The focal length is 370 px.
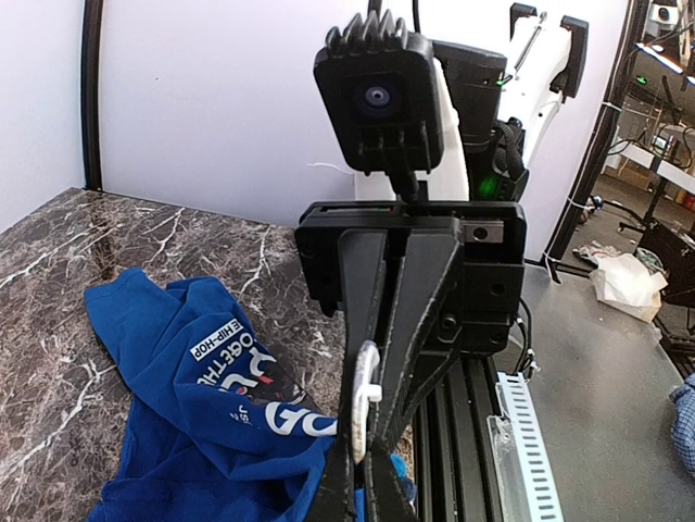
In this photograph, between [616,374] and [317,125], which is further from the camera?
[317,125]

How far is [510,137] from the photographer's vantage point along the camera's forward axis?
0.26 m

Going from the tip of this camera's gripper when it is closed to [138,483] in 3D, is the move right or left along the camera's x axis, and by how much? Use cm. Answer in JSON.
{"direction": "left", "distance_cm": 16.0}

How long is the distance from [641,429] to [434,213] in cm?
49.0

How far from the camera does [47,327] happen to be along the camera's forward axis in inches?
13.61

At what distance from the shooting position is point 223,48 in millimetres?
558

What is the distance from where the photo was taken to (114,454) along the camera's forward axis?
0.26 metres

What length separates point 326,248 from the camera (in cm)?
16.3

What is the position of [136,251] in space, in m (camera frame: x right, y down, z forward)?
(-0.315, -0.011, 0.512)

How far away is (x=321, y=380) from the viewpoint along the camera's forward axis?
1.267ft

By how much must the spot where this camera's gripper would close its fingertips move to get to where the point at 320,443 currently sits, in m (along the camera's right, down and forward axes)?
(-0.014, 0.048, 0.098)

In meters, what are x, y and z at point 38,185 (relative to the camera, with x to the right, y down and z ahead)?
(-0.588, -0.142, 0.546)

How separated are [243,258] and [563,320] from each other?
0.53 metres

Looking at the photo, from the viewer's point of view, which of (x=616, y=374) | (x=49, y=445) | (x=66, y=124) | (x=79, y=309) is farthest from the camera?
(x=66, y=124)

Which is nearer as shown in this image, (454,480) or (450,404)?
(454,480)

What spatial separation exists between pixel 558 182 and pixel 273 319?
1.869ft

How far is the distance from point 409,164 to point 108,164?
0.80 metres

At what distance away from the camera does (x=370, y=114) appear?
0.376ft

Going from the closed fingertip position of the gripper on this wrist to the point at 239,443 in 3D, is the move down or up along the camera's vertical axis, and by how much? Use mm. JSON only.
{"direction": "down", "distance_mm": 83}

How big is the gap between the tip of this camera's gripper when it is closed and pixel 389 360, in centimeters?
3.2

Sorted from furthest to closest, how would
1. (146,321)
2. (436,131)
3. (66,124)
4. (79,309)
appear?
(66,124), (79,309), (146,321), (436,131)

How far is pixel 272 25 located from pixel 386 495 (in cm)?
65.2

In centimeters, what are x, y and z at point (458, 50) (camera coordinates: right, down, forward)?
(6.1, -10.9, 16.9)

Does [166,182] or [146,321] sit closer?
[146,321]

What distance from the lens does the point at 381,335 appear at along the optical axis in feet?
0.42

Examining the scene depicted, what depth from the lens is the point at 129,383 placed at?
11.51 inches

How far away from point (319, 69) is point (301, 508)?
0.627ft
